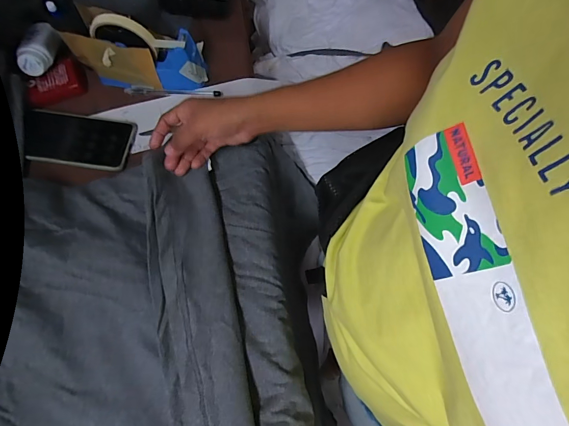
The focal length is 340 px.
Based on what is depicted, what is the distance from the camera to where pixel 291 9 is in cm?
72.4

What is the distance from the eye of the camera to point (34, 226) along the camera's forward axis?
1.325ft

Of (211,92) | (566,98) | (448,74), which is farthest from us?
(211,92)

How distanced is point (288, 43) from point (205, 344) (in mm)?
602

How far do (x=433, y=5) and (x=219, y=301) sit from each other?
68.04 inches

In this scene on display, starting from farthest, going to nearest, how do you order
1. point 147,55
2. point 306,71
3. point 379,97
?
point 306,71, point 147,55, point 379,97

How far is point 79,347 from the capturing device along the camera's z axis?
37.9cm

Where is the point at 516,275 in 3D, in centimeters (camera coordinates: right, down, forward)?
(10.5, 2.8, 15.5)

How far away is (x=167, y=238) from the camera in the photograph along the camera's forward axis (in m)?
0.412

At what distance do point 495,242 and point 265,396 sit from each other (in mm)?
319

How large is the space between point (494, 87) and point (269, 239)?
31.9cm

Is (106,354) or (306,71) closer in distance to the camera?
(106,354)

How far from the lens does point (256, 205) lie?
1.511 feet

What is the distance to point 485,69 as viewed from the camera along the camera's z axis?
7.11 inches

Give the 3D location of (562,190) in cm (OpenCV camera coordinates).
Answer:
(11.6, -0.9, 14.3)

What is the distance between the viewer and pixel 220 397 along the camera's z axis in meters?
0.360

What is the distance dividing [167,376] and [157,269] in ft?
0.382

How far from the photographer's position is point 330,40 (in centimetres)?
71.2

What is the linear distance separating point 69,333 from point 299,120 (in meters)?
0.349

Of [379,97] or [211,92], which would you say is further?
[211,92]

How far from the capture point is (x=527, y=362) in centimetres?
14.4

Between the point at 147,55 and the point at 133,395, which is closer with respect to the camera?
the point at 133,395

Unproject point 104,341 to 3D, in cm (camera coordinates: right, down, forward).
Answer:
(-20.3, 14.5, 38.7)
